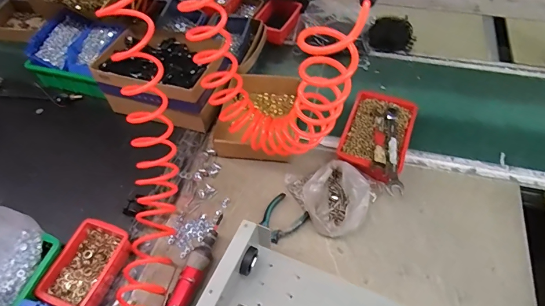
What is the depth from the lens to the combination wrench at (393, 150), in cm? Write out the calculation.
Opposite edges: (390, 106), (393, 194)
True size across the view ~ 17.7 cm
Size in pixels = sqrt((393 - 390)**2 + (194 - 106)**2) = 88 px
Focal length ~ 360 px
Distance from the camera = focal length * true size / size in pixels = 360 * 17.7 / 88 = 72.4 cm
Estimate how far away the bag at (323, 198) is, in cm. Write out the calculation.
Opposite edges: (286, 174), (363, 222)
True size across the view ~ 17.5 cm
Size in pixels = sqrt((363 - 286)**2 + (222 - 174)**2) = 91 px
Distance from the camera = focal length * true size / size in pixels = 360 * 17.5 / 91 = 69.2 cm
